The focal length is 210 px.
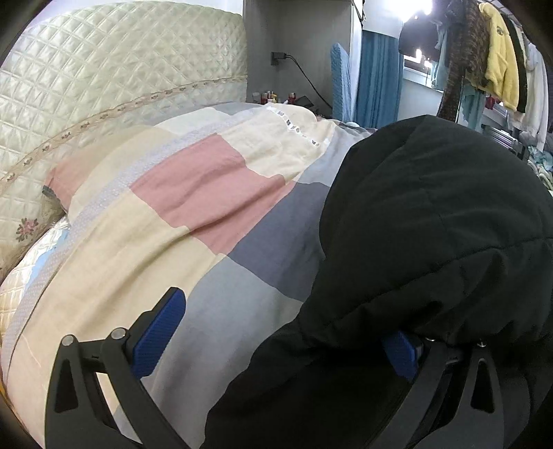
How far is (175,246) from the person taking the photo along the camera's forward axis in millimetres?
206

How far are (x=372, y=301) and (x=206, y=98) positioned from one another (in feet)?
2.535

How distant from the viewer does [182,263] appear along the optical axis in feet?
0.636

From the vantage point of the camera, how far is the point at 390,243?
78 millimetres

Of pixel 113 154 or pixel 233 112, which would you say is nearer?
pixel 113 154

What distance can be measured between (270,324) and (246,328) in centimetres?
1.9

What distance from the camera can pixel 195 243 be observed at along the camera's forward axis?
216mm

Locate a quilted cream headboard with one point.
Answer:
(103, 69)

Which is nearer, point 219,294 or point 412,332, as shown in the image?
point 412,332

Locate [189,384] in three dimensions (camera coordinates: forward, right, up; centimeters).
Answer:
(10.7, -5.8, -10.7)

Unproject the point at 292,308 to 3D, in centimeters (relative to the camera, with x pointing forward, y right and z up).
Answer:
(17.1, 1.5, -6.8)

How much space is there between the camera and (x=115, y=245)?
182mm

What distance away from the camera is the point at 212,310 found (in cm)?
15.6

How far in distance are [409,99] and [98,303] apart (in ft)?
7.312

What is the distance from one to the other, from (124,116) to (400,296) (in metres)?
0.614

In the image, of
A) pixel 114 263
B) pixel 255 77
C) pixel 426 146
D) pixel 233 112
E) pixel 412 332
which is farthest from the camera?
pixel 255 77

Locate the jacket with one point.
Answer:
[431, 225]

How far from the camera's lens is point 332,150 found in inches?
17.06

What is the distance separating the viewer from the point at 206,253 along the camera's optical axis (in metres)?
0.210
